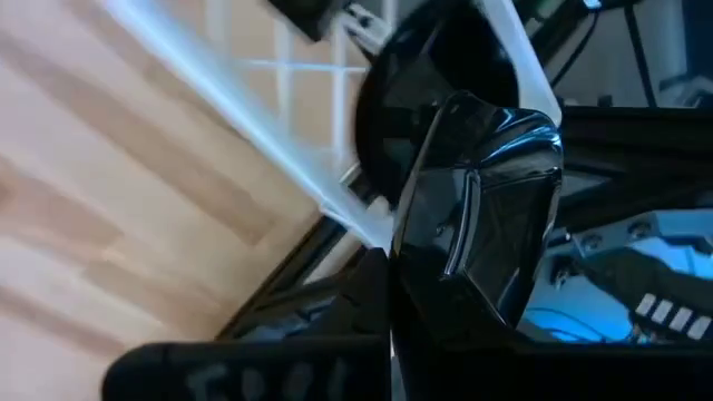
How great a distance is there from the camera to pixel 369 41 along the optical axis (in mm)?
304

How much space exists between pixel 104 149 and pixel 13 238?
7.8 cm

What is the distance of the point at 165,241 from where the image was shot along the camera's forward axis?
0.890 ft

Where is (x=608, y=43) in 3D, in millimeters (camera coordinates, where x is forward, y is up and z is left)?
(1752, 785, -1223)

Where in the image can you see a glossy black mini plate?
[479,224]

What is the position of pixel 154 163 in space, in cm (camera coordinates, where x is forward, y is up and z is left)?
(25.5, 2.9, 14.6)

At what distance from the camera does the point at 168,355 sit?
0.117ft

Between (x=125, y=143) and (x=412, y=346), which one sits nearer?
(x=412, y=346)

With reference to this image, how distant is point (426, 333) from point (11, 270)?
28.9 centimetres

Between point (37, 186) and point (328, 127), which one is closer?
point (37, 186)

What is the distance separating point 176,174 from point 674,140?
0.979 ft

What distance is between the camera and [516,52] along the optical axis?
18.3cm

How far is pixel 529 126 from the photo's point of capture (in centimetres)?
13.0

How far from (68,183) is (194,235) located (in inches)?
3.40

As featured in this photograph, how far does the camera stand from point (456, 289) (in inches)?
3.31

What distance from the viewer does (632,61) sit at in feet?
6.136

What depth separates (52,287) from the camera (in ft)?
0.801

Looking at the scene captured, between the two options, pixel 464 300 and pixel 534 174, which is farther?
pixel 534 174
